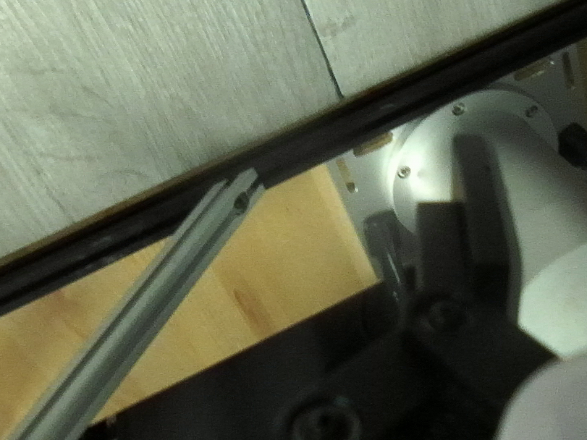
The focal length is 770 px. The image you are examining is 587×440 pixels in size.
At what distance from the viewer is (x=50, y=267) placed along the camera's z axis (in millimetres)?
489

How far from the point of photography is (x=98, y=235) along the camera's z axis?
1.602 ft

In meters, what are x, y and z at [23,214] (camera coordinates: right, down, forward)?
(-0.154, -0.004, 0.481)

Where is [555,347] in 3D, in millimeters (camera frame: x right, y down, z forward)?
(130, 63, 381)

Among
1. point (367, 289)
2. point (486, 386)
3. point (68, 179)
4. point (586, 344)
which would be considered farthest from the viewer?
point (367, 289)

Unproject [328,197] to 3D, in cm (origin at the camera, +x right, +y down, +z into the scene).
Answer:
(2.4, -1.5, 52.8)

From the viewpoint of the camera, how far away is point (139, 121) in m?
0.464

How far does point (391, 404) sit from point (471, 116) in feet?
1.356

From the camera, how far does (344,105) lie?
488mm

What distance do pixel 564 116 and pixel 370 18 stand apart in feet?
0.553

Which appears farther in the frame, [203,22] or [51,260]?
[51,260]

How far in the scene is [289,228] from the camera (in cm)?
53.5

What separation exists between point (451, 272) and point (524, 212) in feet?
1.039

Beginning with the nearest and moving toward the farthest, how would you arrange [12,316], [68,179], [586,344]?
1. [586,344]
2. [68,179]
3. [12,316]

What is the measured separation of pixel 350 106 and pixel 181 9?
4.71 inches

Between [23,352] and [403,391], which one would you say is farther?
[23,352]

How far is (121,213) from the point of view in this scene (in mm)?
494

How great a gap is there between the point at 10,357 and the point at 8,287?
0.231ft

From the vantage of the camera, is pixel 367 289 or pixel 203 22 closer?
pixel 203 22

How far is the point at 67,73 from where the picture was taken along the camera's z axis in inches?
17.24

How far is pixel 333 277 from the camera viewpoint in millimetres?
570

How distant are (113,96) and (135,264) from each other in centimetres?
11.8

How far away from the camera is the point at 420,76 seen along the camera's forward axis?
1.587 ft
